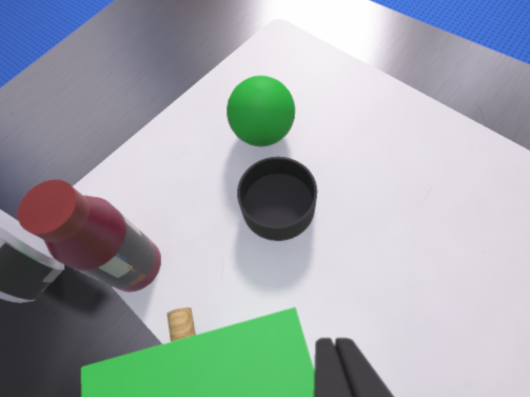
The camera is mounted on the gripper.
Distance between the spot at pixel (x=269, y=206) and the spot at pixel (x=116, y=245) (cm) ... 11.9
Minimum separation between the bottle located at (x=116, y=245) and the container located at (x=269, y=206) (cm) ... 7.0
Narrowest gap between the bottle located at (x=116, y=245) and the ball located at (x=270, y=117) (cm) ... 10.5
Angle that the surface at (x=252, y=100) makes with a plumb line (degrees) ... 67
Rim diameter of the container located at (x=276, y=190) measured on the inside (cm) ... 5.5
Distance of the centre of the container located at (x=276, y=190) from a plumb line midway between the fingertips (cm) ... 11.3
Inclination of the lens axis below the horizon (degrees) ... 64
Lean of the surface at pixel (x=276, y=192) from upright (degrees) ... 90
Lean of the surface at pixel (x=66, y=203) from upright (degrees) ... 90
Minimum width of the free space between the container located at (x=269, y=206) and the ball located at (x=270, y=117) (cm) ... 1.6
